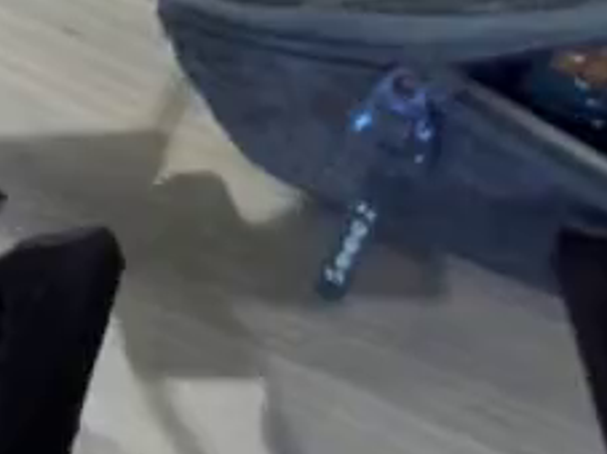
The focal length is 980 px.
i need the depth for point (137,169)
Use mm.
I'd estimate 289 mm.

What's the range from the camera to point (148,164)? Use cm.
Close to 28.8 cm.

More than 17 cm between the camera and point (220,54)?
Yes.

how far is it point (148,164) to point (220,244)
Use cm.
Estimated: 3.2 cm.

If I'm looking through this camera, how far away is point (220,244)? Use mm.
I'd estimate 288 mm.

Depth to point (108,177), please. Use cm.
Roughly 29.0 cm.

